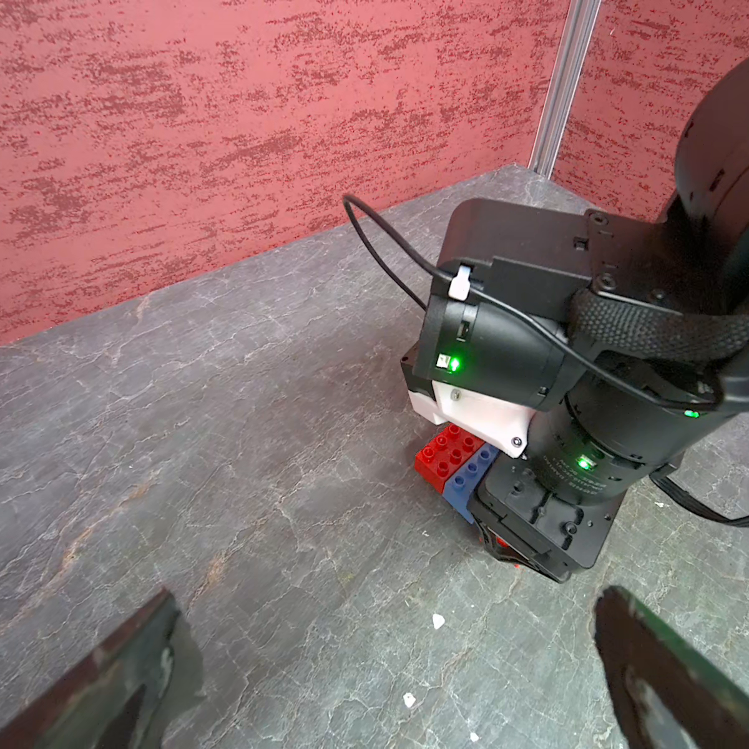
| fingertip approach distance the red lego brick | 9 inches |
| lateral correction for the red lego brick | right |
